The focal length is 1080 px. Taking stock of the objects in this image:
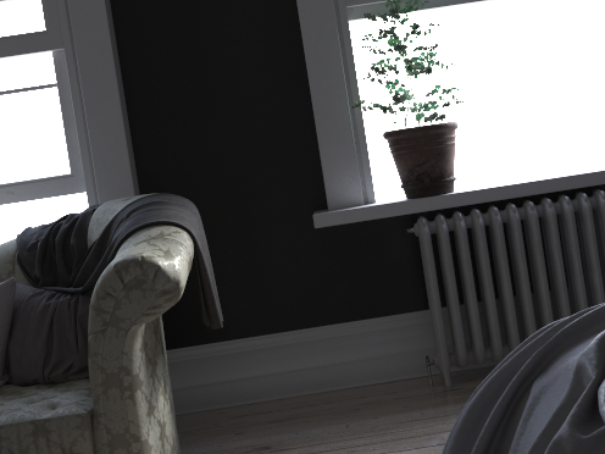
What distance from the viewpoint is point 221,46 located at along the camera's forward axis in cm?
547

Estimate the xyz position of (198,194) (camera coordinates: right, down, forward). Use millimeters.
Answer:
(-526, -166, 5528)

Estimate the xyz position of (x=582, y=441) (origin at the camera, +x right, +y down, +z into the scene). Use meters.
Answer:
(0.56, 0.43, 2.16)

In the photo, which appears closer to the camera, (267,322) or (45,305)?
(45,305)

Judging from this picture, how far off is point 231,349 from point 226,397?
24 cm

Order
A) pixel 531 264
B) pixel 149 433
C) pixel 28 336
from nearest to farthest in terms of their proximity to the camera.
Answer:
1. pixel 149 433
2. pixel 28 336
3. pixel 531 264

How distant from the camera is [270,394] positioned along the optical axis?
5.55 metres

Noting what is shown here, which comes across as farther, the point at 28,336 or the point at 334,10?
the point at 334,10

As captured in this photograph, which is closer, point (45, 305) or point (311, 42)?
point (45, 305)

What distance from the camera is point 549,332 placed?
9.59 ft

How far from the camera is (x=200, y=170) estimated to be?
5.52 m

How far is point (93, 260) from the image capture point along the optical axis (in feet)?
15.0

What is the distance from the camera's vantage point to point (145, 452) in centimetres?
394

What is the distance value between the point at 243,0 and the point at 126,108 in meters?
0.80

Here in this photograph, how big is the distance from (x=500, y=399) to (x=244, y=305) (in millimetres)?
2893

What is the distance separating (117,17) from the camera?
5478 mm

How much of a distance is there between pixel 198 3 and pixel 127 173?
93cm

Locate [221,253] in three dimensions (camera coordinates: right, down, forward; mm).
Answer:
(-409, 131, 5545)

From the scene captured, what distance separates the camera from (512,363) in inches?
115

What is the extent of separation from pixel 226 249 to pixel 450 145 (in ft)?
4.14

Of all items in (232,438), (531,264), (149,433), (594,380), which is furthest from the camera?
(531,264)

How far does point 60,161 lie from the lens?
5511mm

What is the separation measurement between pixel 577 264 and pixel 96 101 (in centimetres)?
247
